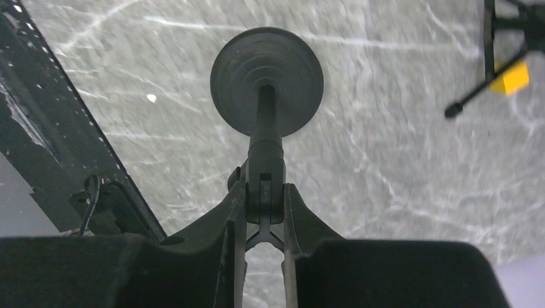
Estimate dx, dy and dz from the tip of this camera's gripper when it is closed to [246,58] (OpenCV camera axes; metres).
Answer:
(-0.024, -0.109, 0.118)

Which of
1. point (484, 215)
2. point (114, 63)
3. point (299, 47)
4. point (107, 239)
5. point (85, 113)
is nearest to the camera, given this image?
point (107, 239)

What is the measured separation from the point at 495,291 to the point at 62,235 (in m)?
0.481

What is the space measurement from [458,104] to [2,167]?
54.2cm

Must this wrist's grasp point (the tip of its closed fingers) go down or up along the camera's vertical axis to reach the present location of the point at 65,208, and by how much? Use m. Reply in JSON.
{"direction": "down", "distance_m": 0.055}

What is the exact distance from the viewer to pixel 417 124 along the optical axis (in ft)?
1.124

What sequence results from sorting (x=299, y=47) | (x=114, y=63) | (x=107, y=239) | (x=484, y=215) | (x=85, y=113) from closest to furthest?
(x=107, y=239)
(x=299, y=47)
(x=114, y=63)
(x=85, y=113)
(x=484, y=215)

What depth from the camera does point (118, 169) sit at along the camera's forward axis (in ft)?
1.126

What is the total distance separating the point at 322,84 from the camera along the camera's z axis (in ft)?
0.935

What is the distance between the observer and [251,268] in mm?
435

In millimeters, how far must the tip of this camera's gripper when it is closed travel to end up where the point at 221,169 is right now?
214

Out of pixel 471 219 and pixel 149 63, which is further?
pixel 471 219

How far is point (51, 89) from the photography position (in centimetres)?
29.7

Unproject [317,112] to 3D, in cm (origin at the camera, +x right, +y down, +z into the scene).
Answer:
(4.7, -4.7, 32.8)

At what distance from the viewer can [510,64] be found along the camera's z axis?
0.848ft

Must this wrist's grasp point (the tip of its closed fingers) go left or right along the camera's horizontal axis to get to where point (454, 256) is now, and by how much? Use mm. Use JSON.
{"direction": "right", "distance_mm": 26}

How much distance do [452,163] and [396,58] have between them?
0.562 feet

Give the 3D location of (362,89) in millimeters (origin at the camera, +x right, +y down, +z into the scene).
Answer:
(97, -72, 319)

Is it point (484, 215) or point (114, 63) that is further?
point (484, 215)

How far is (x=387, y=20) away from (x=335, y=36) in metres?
0.056

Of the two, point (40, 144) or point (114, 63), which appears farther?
point (40, 144)

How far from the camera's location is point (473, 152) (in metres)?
0.365

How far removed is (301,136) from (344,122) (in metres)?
0.054

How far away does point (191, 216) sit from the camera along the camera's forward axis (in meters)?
0.384

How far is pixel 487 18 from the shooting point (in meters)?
0.275

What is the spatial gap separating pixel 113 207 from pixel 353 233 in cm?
33.6

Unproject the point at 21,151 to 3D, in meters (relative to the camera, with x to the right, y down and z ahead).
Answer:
(-0.298, -0.002, 0.321)
